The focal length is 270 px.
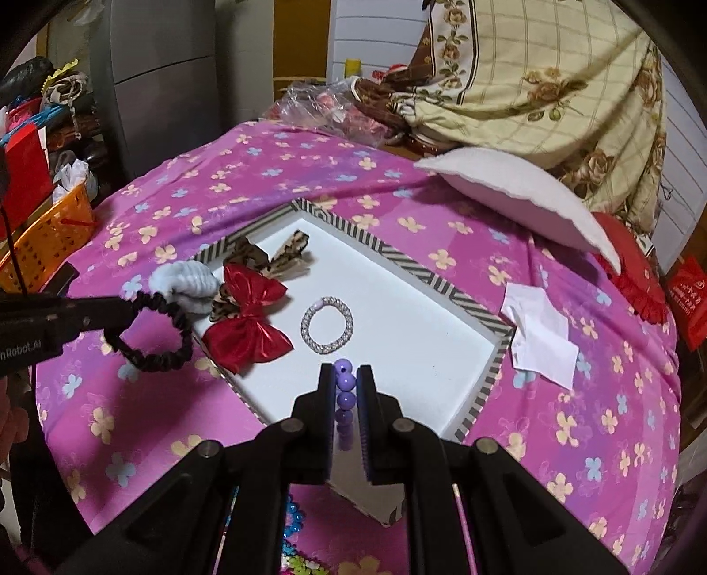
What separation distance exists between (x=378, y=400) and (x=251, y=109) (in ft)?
5.83

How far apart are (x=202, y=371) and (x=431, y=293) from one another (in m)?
0.26

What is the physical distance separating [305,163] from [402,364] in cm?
47.7

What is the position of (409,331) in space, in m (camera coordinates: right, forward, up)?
(0.073, 0.280, -0.031)

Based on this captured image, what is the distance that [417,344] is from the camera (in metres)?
0.27

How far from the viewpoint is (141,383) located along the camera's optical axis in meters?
0.22

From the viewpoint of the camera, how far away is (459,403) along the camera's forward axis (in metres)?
0.23

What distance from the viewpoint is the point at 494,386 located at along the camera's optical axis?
0.796 feet

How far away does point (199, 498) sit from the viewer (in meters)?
0.04

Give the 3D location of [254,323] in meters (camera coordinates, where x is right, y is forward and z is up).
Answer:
(-0.083, 0.250, -0.021)

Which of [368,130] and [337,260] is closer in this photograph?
[337,260]

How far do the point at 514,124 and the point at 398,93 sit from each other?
0.38 meters

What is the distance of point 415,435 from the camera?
6.7 cm

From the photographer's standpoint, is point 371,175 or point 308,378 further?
point 371,175

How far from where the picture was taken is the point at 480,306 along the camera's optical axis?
26.2cm

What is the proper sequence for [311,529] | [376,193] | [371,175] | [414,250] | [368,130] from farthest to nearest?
[368,130] → [371,175] → [376,193] → [414,250] → [311,529]

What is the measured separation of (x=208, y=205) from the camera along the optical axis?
1.391 feet

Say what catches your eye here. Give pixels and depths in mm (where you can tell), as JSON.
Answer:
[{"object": "red bow", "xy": [248, 319], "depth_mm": 247}, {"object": "orange basket", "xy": [49, 235]}, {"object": "purple bead bracelet", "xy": [345, 398]}, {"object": "pale cushion", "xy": [508, 199], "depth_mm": 356}, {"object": "silver bracelet", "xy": [327, 325]}, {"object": "white scrunchie", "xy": [188, 283], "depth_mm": 236}]
